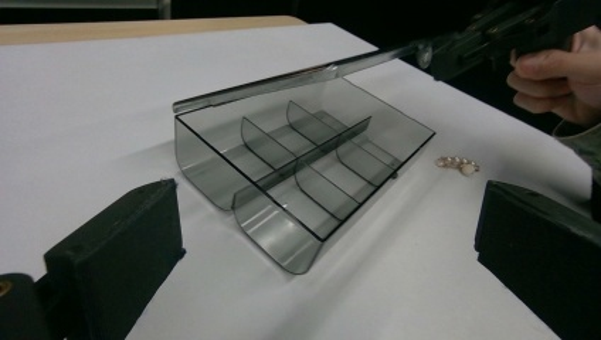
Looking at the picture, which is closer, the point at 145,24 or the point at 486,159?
the point at 486,159

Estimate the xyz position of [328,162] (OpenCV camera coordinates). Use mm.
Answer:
(25, -6, 269)

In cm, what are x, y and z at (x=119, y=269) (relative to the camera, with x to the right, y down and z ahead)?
(-3.8, 2.1, 6.4)

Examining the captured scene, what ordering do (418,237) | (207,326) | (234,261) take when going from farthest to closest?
(418,237)
(234,261)
(207,326)

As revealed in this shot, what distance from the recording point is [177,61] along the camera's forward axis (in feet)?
1.12

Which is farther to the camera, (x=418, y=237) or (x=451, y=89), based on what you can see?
(x=451, y=89)

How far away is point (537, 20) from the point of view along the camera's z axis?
0.21 meters

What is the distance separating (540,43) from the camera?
225 mm

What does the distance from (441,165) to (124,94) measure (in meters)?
0.31

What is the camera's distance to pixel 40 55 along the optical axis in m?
0.28

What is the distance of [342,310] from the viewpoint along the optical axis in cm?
17.3

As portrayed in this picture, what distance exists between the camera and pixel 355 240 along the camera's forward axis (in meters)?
0.21

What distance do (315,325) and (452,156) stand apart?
251 millimetres

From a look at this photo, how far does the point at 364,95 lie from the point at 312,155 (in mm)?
98

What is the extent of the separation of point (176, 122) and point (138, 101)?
10.5 centimetres

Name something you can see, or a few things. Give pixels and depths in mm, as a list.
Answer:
- box (329,234): 153 mm

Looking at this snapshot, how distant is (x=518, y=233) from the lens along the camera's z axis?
0.07 meters

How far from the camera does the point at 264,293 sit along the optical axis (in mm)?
169
